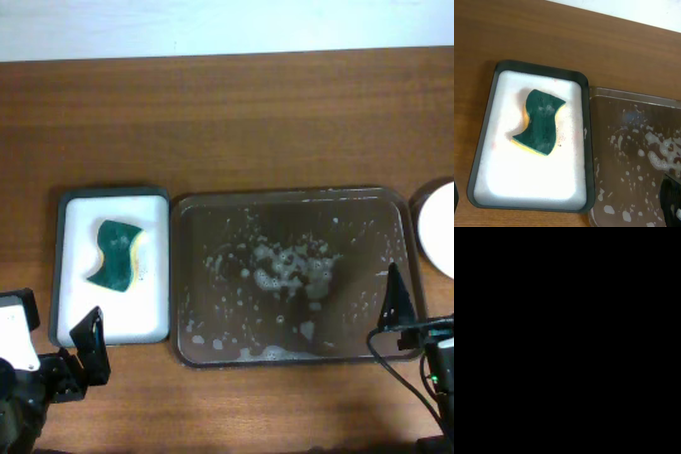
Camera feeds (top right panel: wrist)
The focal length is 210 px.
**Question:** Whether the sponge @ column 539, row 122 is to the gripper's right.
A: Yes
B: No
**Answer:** B

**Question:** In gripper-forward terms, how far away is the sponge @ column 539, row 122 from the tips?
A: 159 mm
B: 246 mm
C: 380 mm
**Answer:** B

